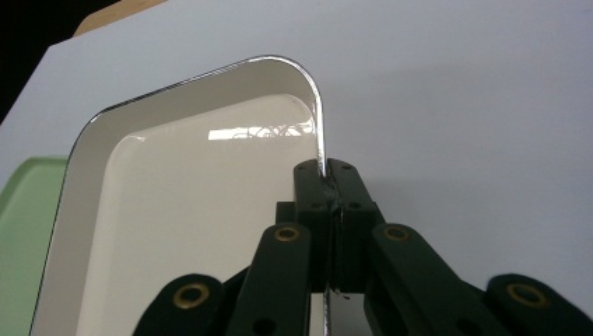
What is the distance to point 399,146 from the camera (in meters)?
0.175

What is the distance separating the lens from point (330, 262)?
0.082m

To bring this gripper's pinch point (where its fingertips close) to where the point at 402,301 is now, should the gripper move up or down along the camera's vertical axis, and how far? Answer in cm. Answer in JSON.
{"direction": "down", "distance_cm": 1.8}

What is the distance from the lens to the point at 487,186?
147mm

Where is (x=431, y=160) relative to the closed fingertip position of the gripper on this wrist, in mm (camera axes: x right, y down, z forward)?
(64, -11, 51)

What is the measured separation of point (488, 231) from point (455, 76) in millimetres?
90

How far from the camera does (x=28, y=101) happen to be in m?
0.493

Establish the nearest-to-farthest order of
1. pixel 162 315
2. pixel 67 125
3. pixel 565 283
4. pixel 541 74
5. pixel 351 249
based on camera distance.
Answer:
pixel 162 315 → pixel 351 249 → pixel 565 283 → pixel 541 74 → pixel 67 125

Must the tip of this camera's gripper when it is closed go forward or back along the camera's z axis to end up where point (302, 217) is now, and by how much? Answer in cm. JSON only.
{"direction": "back", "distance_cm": 3.4}

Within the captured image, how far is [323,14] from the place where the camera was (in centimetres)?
24.6

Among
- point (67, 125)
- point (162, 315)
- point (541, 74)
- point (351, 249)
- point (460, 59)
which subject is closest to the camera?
point (162, 315)

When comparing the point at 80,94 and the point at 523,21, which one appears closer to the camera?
the point at 523,21

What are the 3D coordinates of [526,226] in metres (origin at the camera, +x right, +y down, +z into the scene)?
(0.102, 0.026, 0.134)

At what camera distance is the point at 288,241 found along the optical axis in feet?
0.227

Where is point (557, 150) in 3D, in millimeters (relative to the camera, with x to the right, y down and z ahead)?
(122, -8, 141)

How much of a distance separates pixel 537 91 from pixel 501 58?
28 mm

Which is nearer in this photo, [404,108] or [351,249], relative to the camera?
[351,249]

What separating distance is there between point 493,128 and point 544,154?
0.025 m

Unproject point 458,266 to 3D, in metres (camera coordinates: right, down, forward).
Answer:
(0.075, 0.046, 0.140)

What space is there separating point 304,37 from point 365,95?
86mm

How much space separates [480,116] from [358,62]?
87 millimetres

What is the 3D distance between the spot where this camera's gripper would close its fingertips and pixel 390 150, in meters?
0.080

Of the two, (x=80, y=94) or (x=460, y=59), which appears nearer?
(x=460, y=59)

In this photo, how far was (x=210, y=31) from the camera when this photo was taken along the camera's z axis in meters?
0.319

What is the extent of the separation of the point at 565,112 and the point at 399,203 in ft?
0.292

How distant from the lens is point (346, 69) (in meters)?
0.213

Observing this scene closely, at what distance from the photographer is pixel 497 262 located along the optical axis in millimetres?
134
